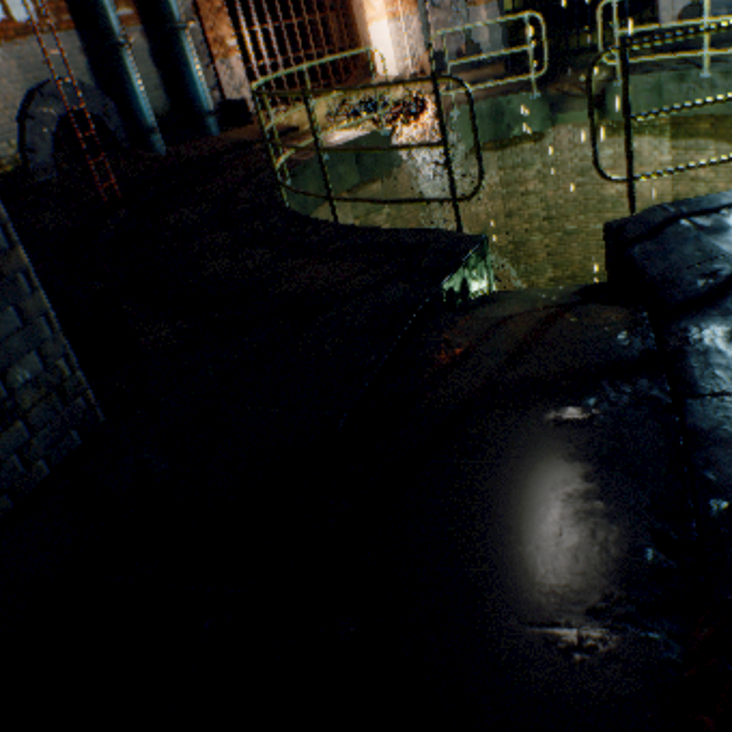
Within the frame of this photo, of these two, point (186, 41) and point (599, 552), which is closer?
point (599, 552)

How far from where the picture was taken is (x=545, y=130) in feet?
39.9

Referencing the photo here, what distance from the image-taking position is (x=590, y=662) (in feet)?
7.13

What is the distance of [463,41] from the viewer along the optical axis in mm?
14274

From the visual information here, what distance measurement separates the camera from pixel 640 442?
10.0 feet

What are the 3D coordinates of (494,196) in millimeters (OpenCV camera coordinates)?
(2504, -3198, 12806)

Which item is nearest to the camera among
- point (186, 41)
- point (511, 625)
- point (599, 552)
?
point (511, 625)

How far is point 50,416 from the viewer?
115 inches

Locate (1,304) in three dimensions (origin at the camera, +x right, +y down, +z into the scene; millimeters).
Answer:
(-1327, -228, 2729)

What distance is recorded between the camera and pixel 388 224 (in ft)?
39.8

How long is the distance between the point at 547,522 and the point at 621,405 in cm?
90

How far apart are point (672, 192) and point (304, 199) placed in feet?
22.1

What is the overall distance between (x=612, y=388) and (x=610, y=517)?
99 centimetres

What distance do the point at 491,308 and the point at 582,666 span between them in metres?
3.09

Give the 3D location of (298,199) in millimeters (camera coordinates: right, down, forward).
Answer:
(-860, -2287, 9585)

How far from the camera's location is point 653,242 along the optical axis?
4714 millimetres

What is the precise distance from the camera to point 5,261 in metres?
2.76

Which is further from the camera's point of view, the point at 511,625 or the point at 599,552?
the point at 599,552

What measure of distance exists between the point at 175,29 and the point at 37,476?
420 inches

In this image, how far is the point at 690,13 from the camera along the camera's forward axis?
1239 centimetres

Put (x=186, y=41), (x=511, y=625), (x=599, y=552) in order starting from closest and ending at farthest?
(x=511, y=625) < (x=599, y=552) < (x=186, y=41)

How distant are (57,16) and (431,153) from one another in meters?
6.02
